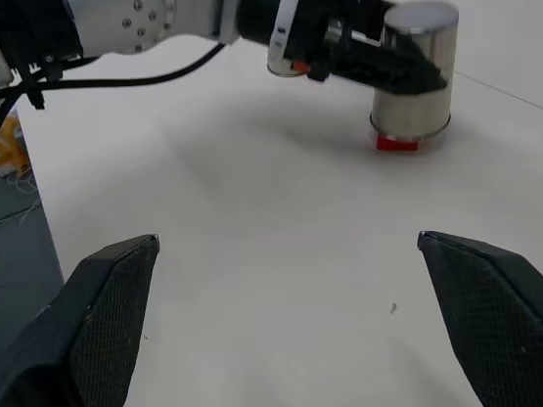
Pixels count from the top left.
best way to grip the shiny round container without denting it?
Gently, evenly around its sides
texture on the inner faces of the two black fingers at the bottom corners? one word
Gridded
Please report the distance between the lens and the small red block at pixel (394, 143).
298 millimetres
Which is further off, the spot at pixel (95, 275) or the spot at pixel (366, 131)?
the spot at pixel (366, 131)
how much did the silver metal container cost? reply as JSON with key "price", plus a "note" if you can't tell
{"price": null, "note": "can't tell the price from the photo"}
